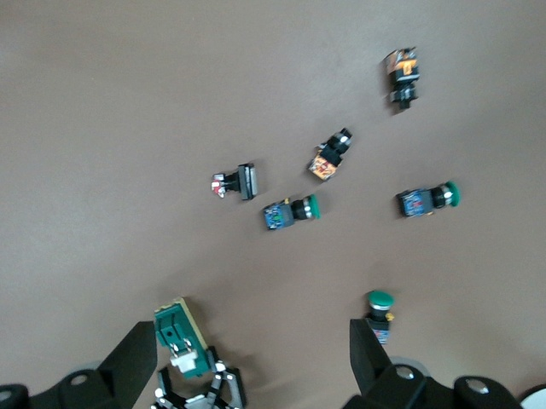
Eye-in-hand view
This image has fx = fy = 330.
What's the distance from my viewpoint to the surface at [178, 149] in centimetres? Format: JSON
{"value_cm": 48.2}
Find the depth of the surface at [368, 114]. [centimetres] Format: JSON
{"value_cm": 47.2}
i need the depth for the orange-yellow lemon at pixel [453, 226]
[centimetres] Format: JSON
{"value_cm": null}
